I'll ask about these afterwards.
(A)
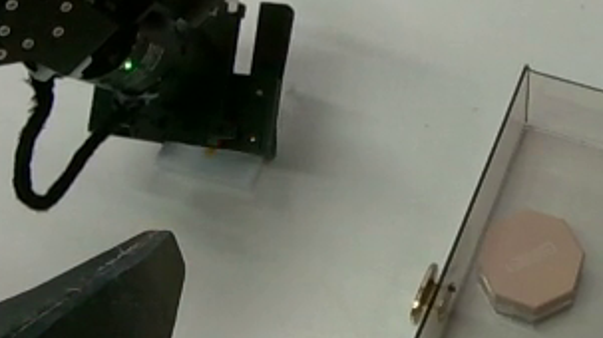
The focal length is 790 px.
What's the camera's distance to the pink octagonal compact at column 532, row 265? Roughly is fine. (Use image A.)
496 millimeters
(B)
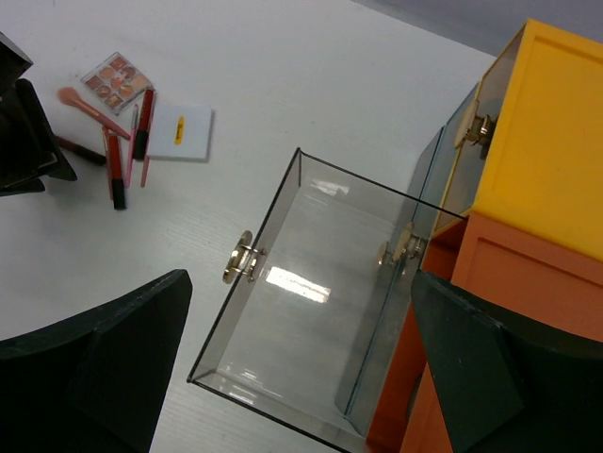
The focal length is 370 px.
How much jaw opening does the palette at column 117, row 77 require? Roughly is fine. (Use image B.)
65 millimeters
